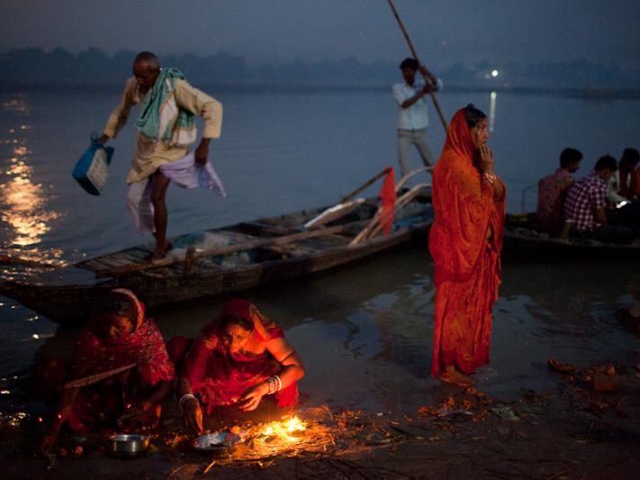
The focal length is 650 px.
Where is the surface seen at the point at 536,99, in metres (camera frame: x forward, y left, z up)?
(61.68, -20.56, 13.37)

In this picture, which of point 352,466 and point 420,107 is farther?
point 420,107

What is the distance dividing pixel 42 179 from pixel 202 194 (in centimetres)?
348

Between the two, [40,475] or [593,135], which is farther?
[593,135]

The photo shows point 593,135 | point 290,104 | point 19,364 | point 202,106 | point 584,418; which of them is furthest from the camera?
point 290,104

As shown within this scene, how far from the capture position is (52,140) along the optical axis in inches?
762

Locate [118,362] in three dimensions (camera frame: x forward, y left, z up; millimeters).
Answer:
(3530, 1094, -664)

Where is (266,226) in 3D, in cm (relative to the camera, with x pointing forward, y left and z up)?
(772, 63, 16)

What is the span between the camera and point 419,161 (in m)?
17.1

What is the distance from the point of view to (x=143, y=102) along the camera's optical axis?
228 inches

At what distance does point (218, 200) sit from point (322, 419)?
26.1 feet

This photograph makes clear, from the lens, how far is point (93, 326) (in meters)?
3.44

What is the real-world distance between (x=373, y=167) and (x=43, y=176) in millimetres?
7676

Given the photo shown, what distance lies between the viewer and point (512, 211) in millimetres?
11370

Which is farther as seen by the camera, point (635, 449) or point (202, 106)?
point (202, 106)

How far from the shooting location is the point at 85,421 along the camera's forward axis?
3590mm

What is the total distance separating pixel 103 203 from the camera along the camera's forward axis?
10781 millimetres

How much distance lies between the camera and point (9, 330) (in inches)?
219

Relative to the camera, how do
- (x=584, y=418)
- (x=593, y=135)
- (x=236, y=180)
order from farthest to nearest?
(x=593, y=135) → (x=236, y=180) → (x=584, y=418)

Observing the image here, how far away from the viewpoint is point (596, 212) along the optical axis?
737 centimetres

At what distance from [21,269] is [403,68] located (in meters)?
5.74

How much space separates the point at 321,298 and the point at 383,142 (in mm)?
15924

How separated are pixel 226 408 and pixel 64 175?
10.9m
